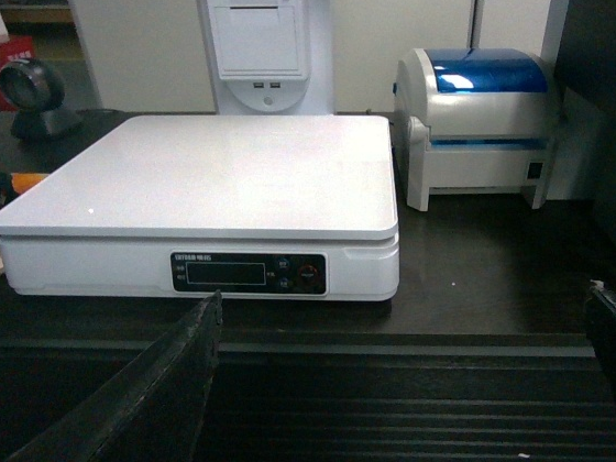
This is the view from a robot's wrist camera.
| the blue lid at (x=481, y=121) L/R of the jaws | right |
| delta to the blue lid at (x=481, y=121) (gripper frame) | 12.5 cm to the right, then 9.6 cm down, then 40.4 cm forward |
